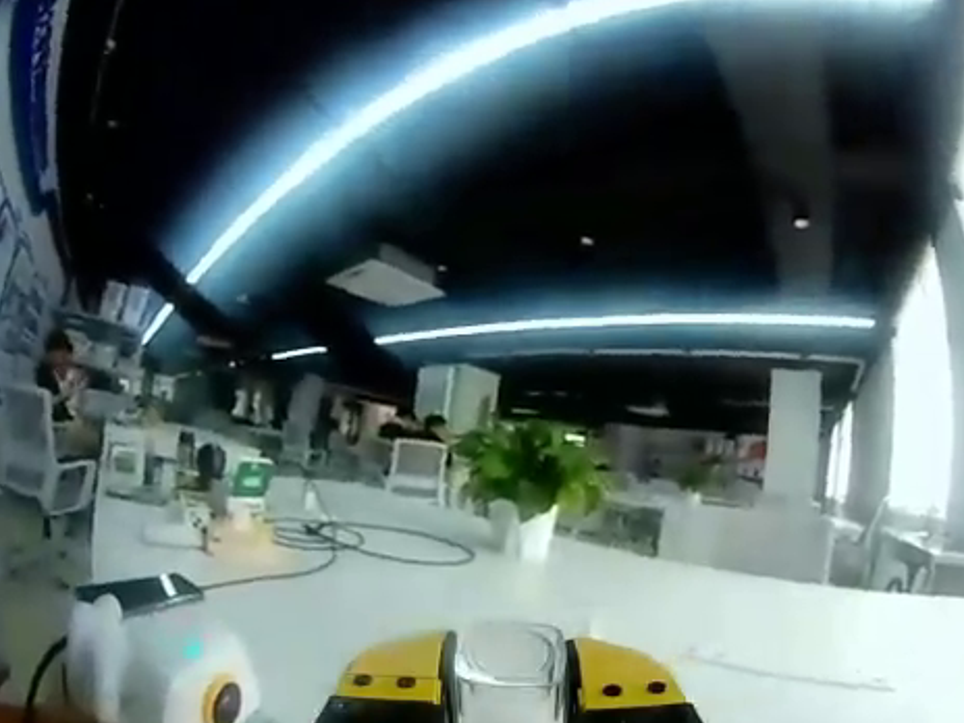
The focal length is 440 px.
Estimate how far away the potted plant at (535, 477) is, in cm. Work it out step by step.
Real size ≈ 24.9 cm
Edge pixels: (487, 507), (585, 447)
Size in pixels = √((585 - 487)² + (507 - 447)²) = 115 px
Distance = focal length × real size / size in pixels = 440 × 24.9 / 115 = 95.3 cm
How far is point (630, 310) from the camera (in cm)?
384.3
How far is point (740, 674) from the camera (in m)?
0.424
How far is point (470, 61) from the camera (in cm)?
143.4
